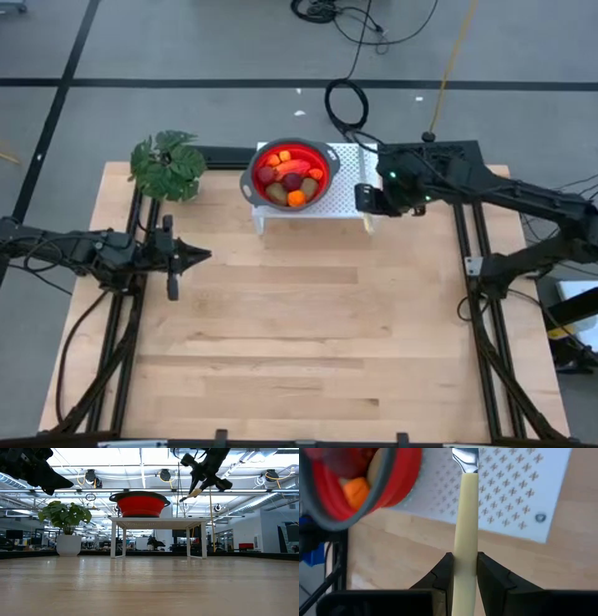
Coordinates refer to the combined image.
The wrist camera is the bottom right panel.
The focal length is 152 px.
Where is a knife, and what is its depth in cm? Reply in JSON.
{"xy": [466, 528], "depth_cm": 10.6}
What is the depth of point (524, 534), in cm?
15.0
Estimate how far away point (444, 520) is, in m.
0.19
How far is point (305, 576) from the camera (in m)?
2.83
